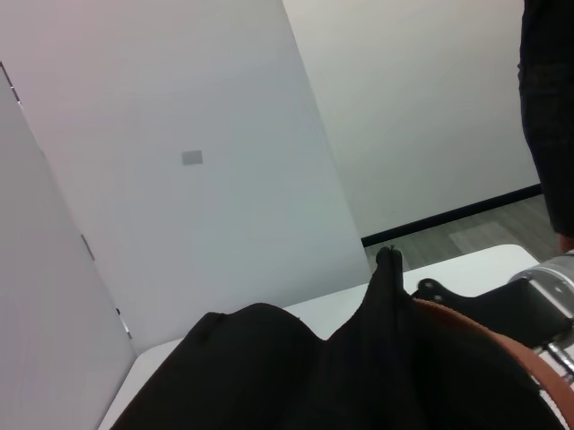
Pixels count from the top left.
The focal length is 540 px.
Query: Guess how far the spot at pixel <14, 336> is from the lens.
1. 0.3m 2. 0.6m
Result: 2. 0.6m
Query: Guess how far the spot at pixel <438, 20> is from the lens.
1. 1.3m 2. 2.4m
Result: 2. 2.4m
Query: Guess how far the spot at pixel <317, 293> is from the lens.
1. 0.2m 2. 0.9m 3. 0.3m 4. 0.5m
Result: 2. 0.9m
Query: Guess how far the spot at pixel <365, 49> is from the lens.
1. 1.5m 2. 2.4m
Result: 2. 2.4m
